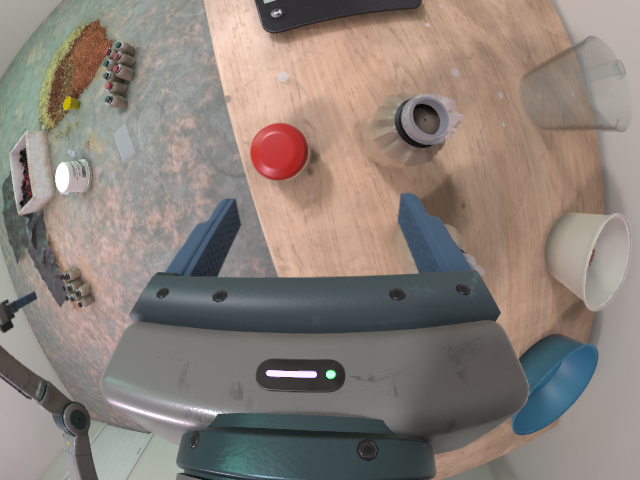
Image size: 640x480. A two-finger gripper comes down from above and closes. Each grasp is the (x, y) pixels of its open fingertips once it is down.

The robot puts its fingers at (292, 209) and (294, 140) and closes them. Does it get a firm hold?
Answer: No

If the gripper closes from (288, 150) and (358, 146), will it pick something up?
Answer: No

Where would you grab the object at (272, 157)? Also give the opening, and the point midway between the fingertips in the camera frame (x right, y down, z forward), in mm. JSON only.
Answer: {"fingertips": [[265, 186], [299, 120]], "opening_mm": 83, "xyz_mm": [-42, -96, 285]}

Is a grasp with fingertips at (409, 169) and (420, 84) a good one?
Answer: Yes

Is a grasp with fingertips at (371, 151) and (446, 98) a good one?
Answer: Yes

